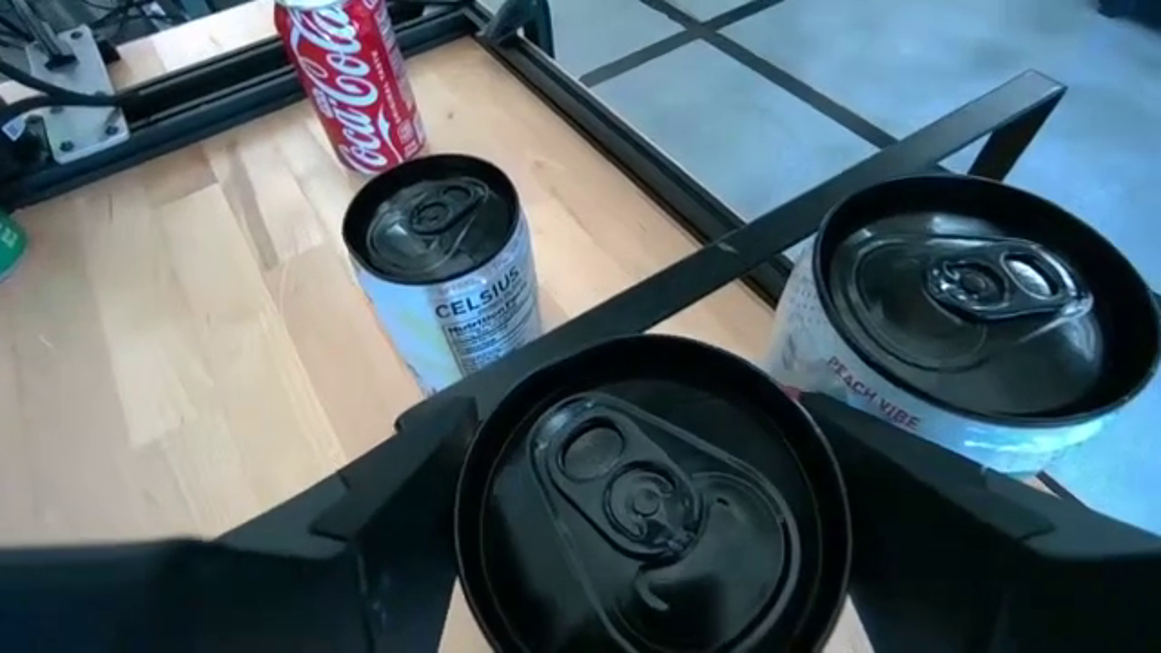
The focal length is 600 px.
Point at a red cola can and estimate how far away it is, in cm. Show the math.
Position in the image: (351, 73)
Endpoints: (305, 93), (403, 62)
Apparent size = √((403 - 305)² + (93 - 62)²) = 103 px
Actual size ≈ 6.5 cm
Distance = focal length × actual size / apparent size = 600 × 6.5 / 103 = 37.9 cm
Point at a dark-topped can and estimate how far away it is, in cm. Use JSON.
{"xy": [646, 499], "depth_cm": 8.4}
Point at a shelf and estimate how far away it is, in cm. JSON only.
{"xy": [907, 155], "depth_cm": 15.4}
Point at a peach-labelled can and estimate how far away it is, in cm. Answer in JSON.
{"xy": [953, 327], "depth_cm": 9.8}
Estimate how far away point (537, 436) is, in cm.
9.2
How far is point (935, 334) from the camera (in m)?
0.10
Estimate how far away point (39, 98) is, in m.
0.42
